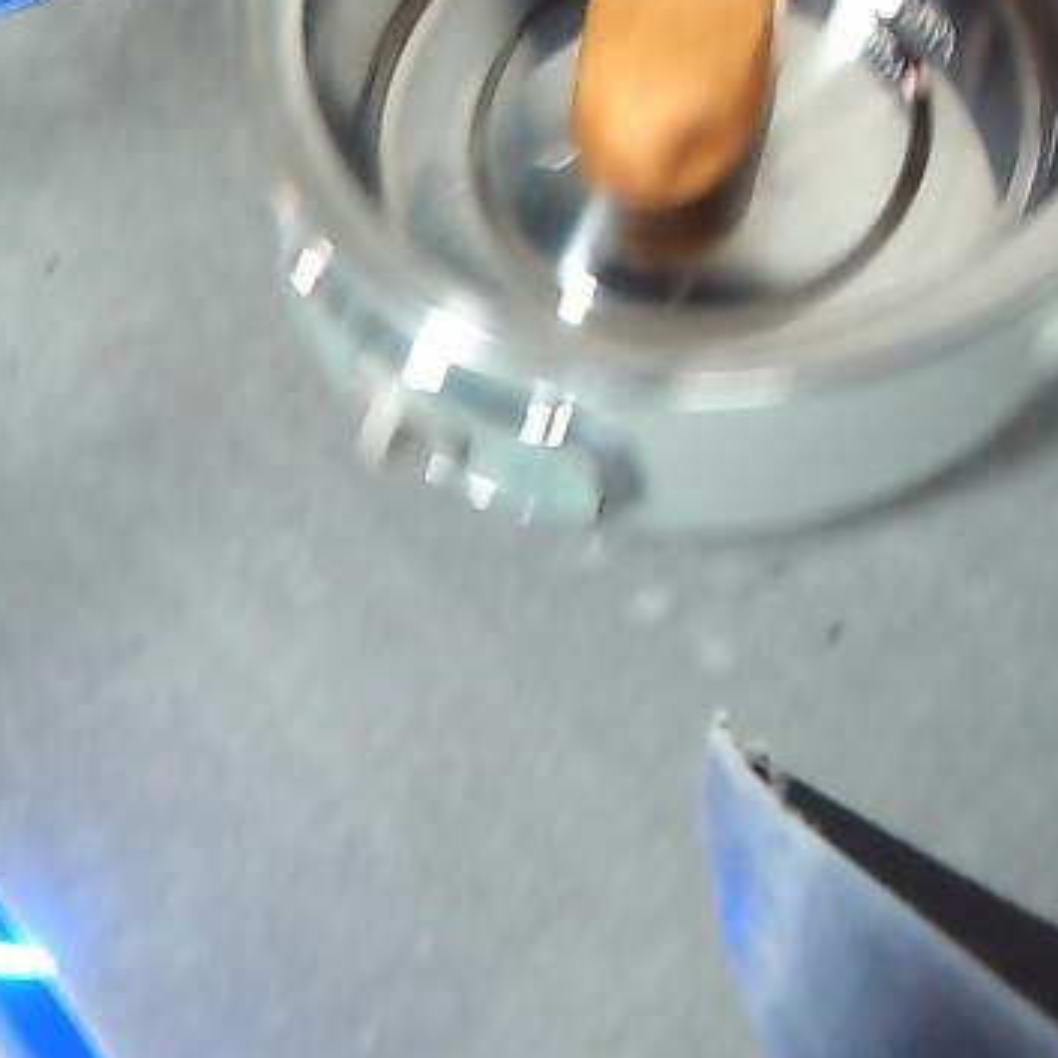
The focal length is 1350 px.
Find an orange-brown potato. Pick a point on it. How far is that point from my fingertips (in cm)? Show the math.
Where the fingertips would meet: pixel (340, 768), depth ≈ 13.4 cm
Orange-brown potato: pixel (681, 19), depth ≈ 34.9 cm
Ahead = object depth - fingertip depth = 34.9 - 13.4 = 21.5 cm
Right of the fingertips ≈ 8.8 cm
Down from the fingertips ≈ -15.2 cm
Straight-line distance = √(ahead² + right² + down²) = √(21.5² + 8.8² + (-15.2)²) = 27.8 cm
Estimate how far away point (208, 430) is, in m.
0.47
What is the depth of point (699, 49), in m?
0.35
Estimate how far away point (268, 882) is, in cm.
42.4
